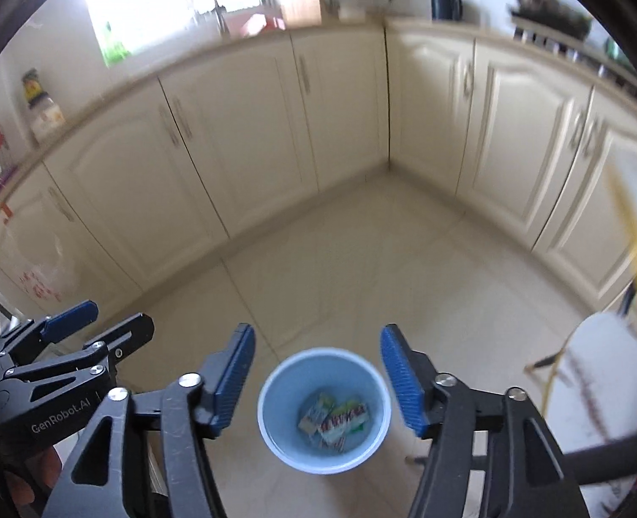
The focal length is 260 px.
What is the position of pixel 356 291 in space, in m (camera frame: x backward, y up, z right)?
(-0.886, -0.111, 0.130)

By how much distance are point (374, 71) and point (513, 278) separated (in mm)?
1022

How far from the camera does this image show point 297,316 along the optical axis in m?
0.851

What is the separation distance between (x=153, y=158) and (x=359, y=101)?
0.844m

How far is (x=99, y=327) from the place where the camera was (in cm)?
81.3

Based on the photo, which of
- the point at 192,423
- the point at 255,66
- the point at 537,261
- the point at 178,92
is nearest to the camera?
the point at 192,423

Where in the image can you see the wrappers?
(337, 418)

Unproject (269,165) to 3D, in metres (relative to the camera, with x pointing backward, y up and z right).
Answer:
(-0.936, 0.356, -0.186)

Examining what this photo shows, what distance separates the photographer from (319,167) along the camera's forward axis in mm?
1093

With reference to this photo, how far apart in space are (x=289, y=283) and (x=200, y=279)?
14.94 inches

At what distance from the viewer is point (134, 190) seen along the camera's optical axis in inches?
26.08

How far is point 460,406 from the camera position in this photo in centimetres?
6.4

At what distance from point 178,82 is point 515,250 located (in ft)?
4.449

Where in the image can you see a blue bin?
(275,395)

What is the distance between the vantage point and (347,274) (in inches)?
36.97

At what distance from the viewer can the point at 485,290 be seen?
0.792 metres

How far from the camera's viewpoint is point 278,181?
1.013 metres

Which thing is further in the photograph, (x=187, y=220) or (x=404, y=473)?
(x=187, y=220)

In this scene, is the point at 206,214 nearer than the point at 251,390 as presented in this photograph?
No
